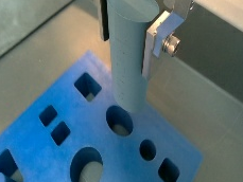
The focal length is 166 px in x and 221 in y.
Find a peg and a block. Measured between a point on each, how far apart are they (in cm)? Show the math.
Peg: at (125, 49), depth ≈ 13.3 cm
Block: at (51, 175), depth ≈ 21.3 cm
Difference across the image ≈ 14.5 cm
Depth difference = 21.3 - 13.3 = 8.0 cm
Distance = √(difference across the image² + depth difference²) = √(14.5² + 8.0²) = 16.6 cm
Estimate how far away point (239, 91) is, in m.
0.30
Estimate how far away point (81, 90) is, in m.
0.30
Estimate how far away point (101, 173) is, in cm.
25.8
